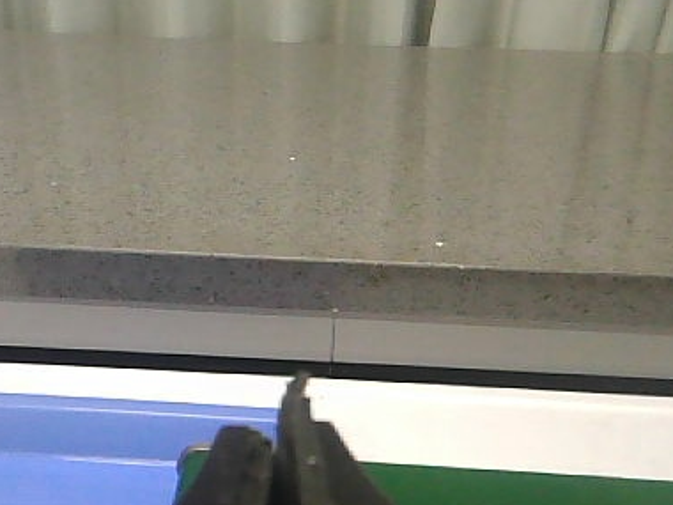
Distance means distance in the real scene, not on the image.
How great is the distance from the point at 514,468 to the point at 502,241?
0.158 m

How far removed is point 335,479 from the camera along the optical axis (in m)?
0.096

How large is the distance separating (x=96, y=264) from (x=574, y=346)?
1.088 ft

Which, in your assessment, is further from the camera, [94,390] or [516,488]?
[94,390]

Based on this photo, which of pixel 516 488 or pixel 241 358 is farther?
pixel 241 358

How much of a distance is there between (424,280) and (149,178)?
0.809 feet

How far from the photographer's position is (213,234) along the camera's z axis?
599 mm

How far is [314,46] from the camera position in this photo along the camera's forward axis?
1.129 metres

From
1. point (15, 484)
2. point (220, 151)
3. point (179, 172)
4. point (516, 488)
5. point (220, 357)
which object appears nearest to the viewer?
point (516, 488)

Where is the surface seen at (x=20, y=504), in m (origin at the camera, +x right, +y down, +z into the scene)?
(-0.178, 0.142, 0.476)

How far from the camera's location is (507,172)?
0.745 m

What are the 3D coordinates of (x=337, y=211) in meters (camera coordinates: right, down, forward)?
(0.000, -0.030, 0.648)

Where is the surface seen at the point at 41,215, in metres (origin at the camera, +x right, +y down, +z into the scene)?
(-0.211, -0.027, 0.610)

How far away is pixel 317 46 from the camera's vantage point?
1.130 meters

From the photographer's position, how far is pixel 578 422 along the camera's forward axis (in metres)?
0.590

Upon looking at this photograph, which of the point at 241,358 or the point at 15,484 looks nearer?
the point at 15,484

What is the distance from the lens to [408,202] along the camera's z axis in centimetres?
67.3

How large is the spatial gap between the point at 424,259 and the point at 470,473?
187mm

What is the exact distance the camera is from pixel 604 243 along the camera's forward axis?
0.620m

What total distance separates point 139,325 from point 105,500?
0.490 ft

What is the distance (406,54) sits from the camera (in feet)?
3.640

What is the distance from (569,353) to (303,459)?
54.1 centimetres

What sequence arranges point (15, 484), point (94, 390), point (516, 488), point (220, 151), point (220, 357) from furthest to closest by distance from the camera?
point (220, 151), point (220, 357), point (94, 390), point (15, 484), point (516, 488)
